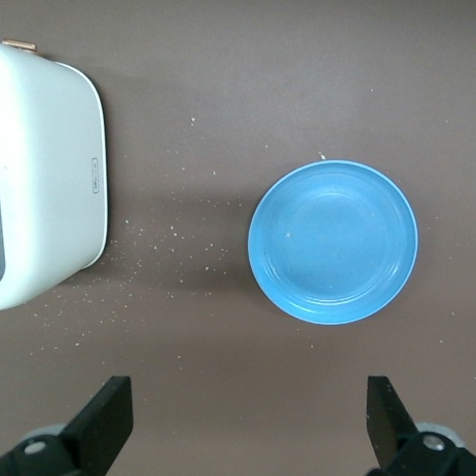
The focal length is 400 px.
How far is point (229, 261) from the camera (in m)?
0.49
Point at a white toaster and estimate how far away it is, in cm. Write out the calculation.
Position in the image: (21, 173)
Endpoints: (25, 49), (25, 301)
Apparent size = 301 - 49 = 252 px
Real size ≈ 21.2 cm
Distance from the camera = focal length * real size / apparent size = 400 * 21.2 / 252 = 33.7 cm
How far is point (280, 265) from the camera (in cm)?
48.8
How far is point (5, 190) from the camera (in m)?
0.30
